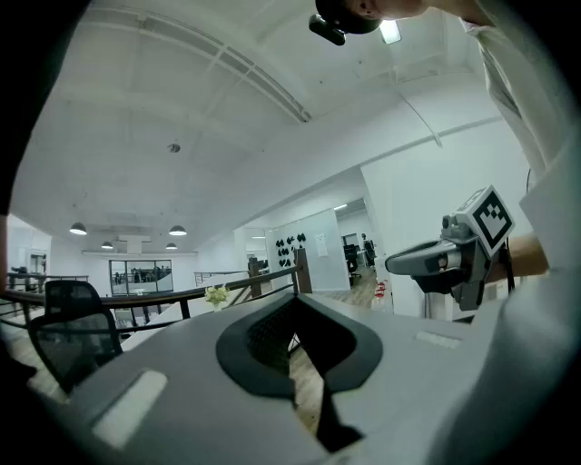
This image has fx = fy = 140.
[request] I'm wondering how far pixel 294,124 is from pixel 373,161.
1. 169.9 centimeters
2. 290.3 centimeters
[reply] 1.
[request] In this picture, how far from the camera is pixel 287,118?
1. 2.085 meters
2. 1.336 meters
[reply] 1.
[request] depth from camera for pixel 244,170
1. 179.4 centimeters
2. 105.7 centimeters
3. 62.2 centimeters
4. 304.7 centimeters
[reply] 4.
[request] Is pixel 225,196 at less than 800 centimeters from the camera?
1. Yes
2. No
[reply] 1.
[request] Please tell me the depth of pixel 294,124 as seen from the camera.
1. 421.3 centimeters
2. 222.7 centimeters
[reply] 2.
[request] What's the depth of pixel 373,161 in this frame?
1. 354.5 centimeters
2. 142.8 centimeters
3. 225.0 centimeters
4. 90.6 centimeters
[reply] 2.
